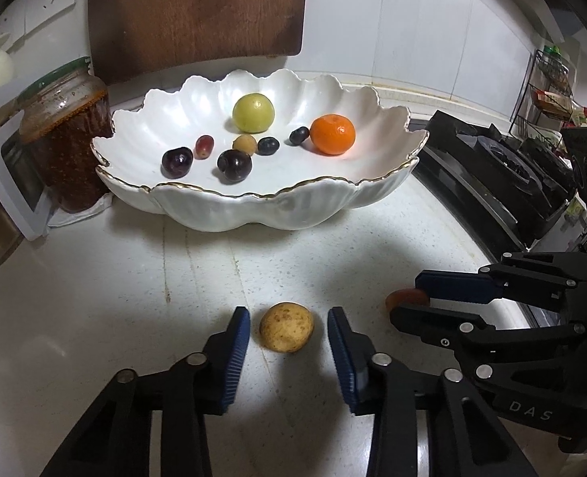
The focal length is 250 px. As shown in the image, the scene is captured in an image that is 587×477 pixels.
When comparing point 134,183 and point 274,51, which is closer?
point 134,183

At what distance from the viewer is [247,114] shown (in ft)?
0.79

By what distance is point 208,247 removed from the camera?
165mm

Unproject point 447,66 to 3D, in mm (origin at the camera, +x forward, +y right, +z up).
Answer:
(361, 336, 379)

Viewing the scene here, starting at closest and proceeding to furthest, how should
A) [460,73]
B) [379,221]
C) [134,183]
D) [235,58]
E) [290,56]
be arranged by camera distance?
[134,183]
[379,221]
[235,58]
[290,56]
[460,73]

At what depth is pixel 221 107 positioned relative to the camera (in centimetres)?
27.6

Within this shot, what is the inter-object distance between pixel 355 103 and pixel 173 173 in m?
0.21

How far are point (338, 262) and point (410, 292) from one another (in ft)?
0.17

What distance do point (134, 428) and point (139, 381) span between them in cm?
2.1

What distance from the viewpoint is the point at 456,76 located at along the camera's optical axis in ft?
1.26

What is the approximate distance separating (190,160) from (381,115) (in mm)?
197

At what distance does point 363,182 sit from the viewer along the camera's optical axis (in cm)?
12.2

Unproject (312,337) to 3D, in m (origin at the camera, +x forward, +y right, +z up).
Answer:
(0.129, 0.011, -0.055)

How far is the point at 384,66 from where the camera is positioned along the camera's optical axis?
34.2cm

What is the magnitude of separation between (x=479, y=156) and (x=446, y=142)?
0.161 ft

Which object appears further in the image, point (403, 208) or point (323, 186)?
point (403, 208)

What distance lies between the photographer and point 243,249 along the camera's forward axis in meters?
0.17

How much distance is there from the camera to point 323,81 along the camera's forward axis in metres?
0.27

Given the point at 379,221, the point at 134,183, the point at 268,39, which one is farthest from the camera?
the point at 268,39

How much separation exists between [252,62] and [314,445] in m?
0.40

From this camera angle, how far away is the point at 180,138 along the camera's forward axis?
0.775ft

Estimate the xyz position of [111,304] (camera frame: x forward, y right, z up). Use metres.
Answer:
(0.128, -0.121, -0.043)

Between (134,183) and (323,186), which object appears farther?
(134,183)
